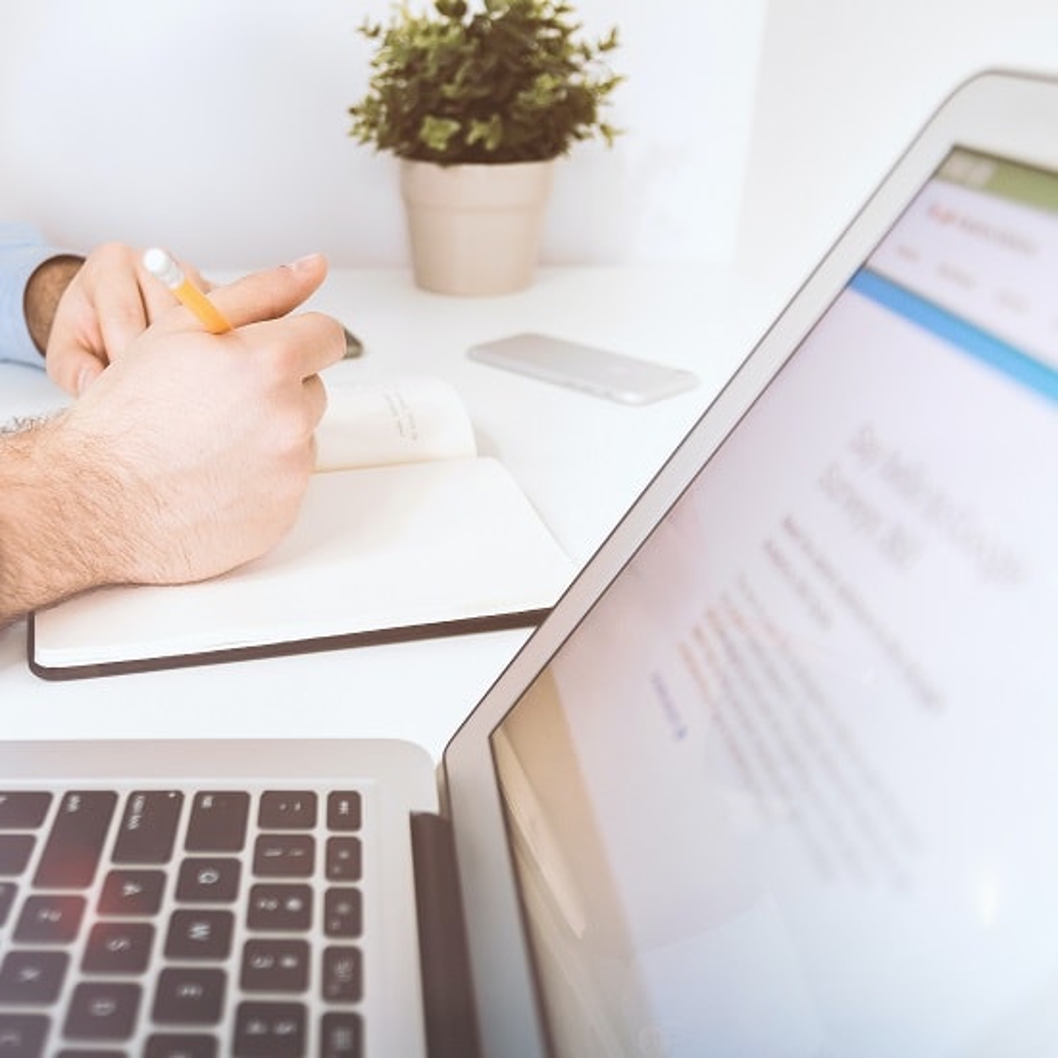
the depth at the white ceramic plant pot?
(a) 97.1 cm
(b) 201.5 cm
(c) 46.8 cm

a

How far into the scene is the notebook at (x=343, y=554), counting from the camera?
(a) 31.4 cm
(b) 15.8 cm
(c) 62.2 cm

c

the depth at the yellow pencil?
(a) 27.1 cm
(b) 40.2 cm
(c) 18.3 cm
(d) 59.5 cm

d

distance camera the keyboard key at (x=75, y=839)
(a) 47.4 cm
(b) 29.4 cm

a

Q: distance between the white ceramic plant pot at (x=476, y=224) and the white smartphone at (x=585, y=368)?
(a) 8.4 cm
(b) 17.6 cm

b

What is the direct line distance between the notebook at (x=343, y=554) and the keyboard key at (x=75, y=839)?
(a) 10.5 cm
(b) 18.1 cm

b

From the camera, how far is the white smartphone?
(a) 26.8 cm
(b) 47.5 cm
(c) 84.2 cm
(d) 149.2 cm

c

